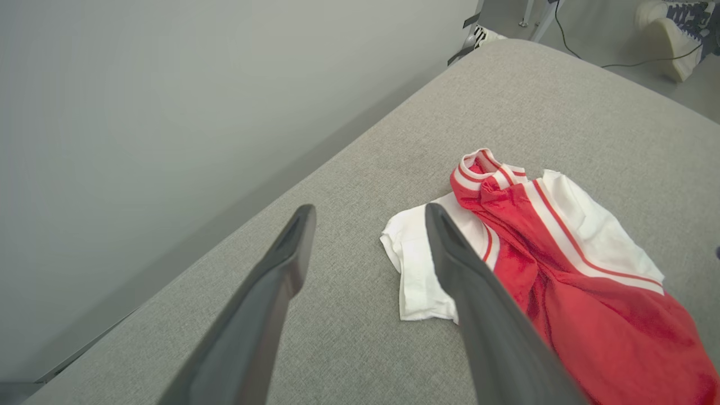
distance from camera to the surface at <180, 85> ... 293 millimeters
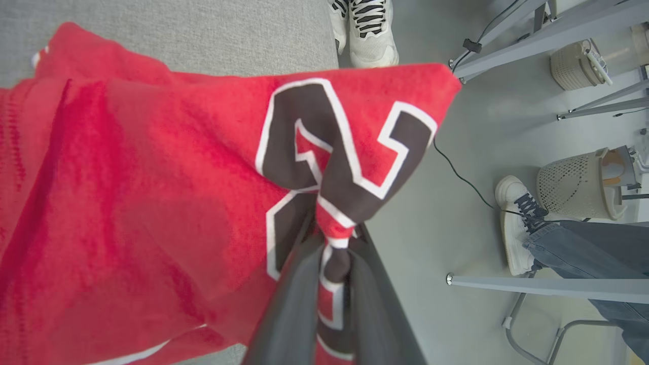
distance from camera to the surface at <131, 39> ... 159 millimeters
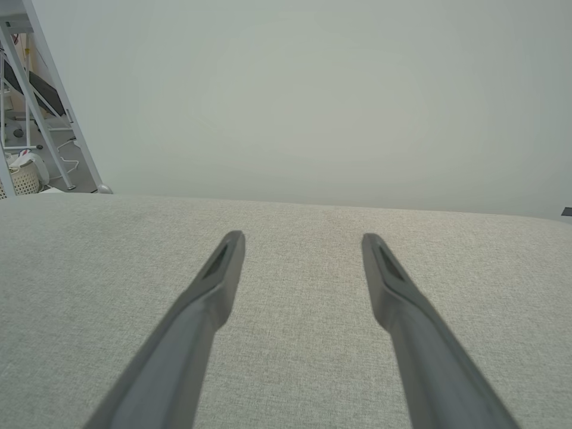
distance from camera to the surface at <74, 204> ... 469 millimeters
